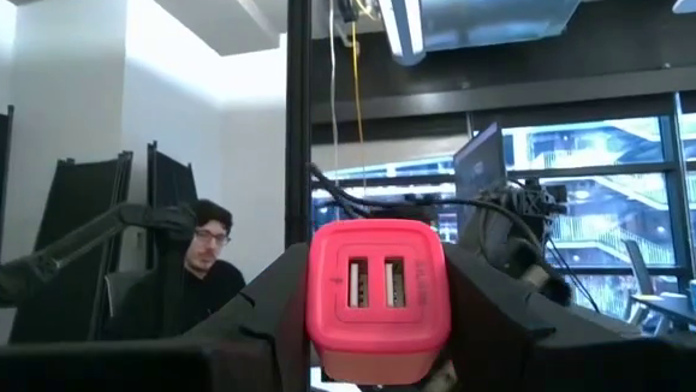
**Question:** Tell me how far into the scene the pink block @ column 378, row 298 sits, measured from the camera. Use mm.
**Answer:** 90 mm

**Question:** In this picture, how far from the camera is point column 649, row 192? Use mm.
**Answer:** 2862 mm

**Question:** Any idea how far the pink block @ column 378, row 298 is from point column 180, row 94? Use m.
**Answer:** 3.144 m

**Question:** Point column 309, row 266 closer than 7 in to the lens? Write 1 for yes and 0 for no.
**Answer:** 1

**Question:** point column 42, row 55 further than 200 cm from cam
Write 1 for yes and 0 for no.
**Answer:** 1

